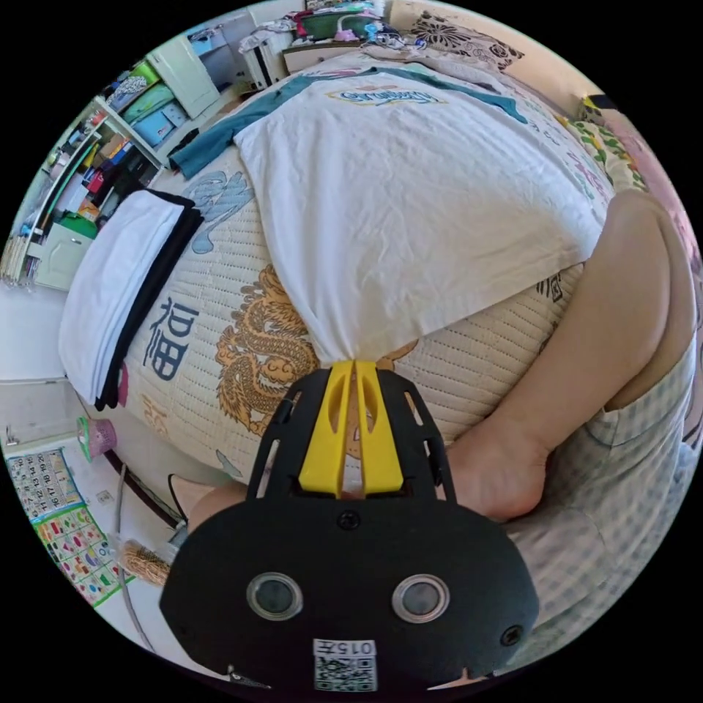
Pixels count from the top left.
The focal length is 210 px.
Input: How far is the spot at pixel (319, 236) from me, looking through this camera? Answer in cm. Reply in plain English.
Output: The z-distance from the camera to the spot at pixel (319, 236) is 16.7 centimetres.
Input: Less than 30 centimetres between the lens and the spot at pixel (290, 309)?
Output: yes
Input: How far away from the viewer does the spot at pixel (224, 413) sit? Answer in cm. Reply in plain English.
Output: The z-distance from the camera to the spot at pixel (224, 413) is 15.9 centimetres.
